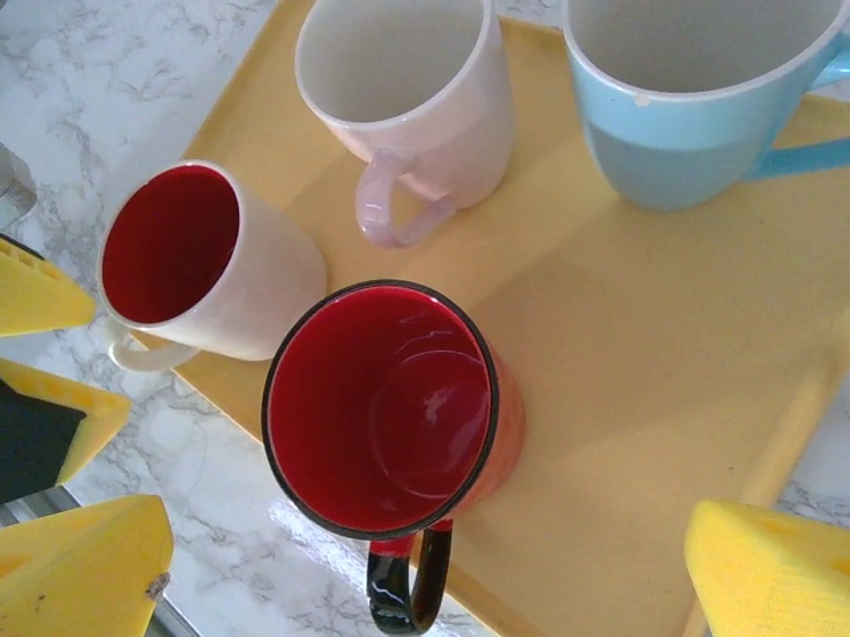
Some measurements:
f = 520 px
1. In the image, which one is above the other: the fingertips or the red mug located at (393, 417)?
The red mug located at (393, 417).
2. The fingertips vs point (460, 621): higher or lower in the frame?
Higher.
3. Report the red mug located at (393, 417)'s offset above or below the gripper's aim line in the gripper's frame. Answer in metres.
Down 0.078 m.
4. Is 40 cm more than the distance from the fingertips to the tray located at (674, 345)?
Yes.
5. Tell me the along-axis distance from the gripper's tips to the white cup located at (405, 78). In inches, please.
8.4 in.
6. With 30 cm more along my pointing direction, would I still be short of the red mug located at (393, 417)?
No.
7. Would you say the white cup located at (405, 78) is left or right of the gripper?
Left.
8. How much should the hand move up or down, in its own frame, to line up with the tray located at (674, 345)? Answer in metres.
Down 0.034 m.
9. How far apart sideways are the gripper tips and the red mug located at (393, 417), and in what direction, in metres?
Left 0.017 m.
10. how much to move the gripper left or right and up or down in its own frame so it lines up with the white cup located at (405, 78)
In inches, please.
Left 0.5 in; up 2.9 in.
